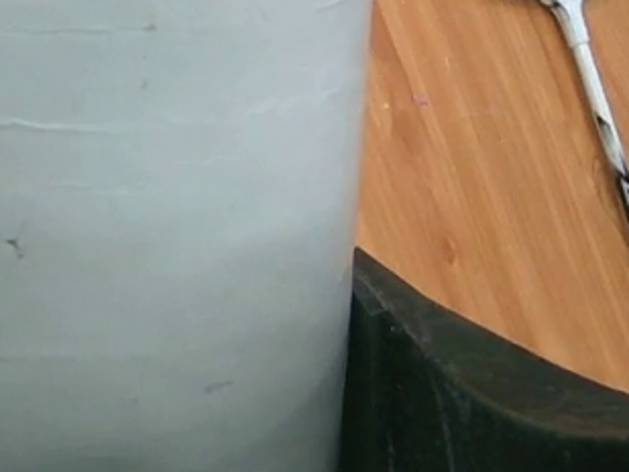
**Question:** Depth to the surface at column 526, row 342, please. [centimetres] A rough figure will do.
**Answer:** 38 cm

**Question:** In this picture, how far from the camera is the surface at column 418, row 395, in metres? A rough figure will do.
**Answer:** 0.09 m

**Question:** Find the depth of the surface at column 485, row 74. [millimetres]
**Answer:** 393 mm

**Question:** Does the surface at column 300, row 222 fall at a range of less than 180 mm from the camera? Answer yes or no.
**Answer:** Yes

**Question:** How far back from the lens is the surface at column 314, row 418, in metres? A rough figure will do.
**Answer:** 0.10 m

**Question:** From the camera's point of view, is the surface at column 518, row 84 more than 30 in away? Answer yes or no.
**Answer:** No

